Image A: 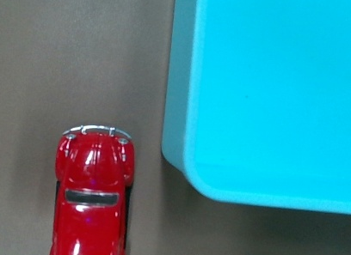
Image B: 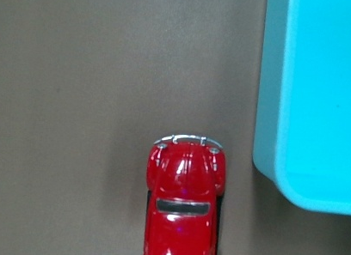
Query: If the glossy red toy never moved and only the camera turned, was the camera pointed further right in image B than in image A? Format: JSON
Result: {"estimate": "no"}
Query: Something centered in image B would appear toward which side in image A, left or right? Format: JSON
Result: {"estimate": "left"}
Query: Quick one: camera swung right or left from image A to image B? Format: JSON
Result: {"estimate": "left"}
